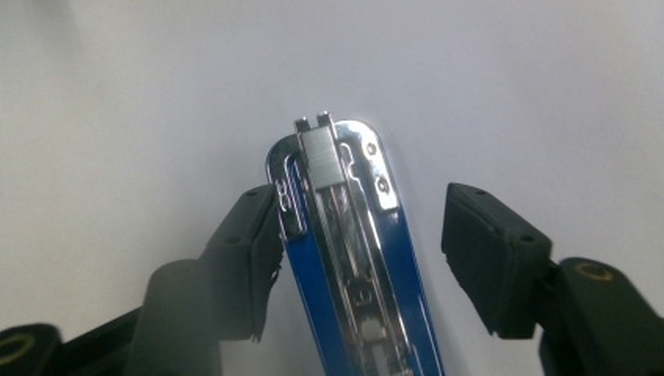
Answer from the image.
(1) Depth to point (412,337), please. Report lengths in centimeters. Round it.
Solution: approx. 14 cm
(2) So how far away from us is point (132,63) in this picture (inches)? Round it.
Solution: approx. 7 in
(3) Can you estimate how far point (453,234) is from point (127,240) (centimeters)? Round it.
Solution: approx. 16 cm
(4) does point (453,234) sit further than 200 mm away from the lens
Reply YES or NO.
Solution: NO
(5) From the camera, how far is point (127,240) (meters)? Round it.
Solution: approx. 0.17 m
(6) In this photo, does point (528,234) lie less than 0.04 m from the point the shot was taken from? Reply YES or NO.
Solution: NO
